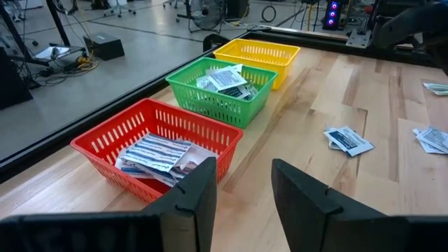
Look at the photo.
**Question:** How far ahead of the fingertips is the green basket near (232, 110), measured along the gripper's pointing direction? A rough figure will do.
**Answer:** 22 cm.

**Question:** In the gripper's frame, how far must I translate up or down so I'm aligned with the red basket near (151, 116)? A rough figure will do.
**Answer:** Down by 4 cm.

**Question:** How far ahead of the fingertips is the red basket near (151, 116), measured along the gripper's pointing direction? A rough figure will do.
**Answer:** 20 cm.

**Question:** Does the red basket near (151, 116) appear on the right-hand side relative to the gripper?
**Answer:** No.

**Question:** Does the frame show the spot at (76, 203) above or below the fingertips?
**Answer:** Below.

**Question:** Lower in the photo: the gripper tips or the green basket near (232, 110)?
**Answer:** The gripper tips.

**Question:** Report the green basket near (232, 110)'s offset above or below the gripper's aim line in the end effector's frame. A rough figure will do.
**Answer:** Down by 3 cm.

